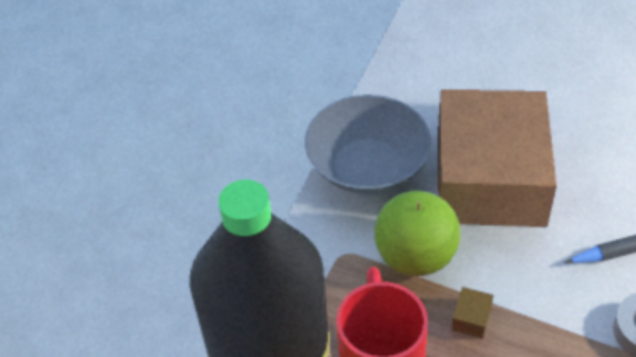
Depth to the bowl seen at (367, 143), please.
99.7cm
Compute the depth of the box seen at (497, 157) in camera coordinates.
89.9cm
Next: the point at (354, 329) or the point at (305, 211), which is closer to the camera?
the point at (354, 329)
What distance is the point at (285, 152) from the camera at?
208.1cm
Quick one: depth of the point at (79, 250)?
193.8cm
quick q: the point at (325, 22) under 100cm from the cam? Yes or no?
no
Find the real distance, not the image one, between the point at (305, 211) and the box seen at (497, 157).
19.4cm
